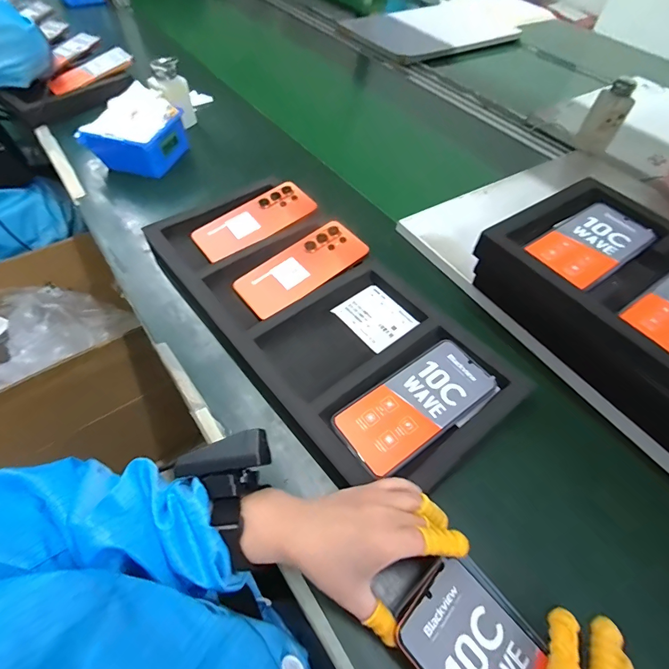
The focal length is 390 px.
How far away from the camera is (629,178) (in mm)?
720

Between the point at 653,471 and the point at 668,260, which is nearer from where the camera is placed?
the point at 653,471

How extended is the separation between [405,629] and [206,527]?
159 millimetres

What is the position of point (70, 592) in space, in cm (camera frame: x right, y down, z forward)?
(-12.2, 11.9, 18.0)

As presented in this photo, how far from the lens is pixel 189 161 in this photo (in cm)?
72.7

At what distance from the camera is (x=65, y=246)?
0.878m

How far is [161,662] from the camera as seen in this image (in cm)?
19.6

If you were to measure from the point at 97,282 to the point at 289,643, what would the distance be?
952mm

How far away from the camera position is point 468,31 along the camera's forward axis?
4.295 feet

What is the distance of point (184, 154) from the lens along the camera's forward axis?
2.312 ft

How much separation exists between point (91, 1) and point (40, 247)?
2.731 ft

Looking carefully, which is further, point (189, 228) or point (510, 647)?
point (189, 228)

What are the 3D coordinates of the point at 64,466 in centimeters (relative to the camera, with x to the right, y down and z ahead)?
(-21.1, 10.3, 30.5)

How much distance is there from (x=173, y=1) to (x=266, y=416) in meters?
1.725

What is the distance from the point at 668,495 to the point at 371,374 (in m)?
0.304

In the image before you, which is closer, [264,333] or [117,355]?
[264,333]

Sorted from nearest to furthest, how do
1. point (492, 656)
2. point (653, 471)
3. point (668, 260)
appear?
point (492, 656) < point (653, 471) < point (668, 260)

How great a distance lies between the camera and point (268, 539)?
29.1cm

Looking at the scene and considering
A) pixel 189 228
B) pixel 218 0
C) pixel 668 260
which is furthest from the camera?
pixel 218 0

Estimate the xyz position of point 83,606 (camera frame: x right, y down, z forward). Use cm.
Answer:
(-11.6, 12.5, 17.9)

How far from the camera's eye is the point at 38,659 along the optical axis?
0.504 feet

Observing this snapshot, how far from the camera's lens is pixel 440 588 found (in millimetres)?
297

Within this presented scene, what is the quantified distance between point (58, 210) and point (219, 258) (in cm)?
68.0
